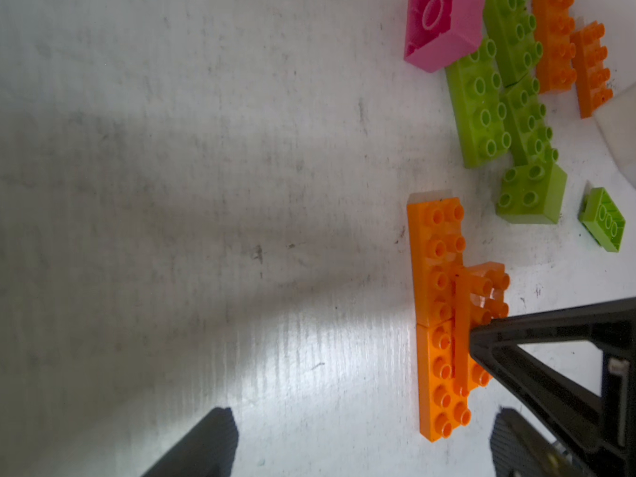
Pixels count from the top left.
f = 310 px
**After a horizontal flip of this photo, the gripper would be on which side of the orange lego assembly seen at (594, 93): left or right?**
Right.

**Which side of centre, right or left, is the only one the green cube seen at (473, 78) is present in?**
Right.

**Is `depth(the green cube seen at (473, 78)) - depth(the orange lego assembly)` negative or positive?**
Negative.

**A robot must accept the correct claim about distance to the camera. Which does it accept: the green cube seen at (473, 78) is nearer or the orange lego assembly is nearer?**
The green cube is nearer.

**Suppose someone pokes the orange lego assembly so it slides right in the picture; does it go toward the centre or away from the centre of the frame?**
Away from the centre.

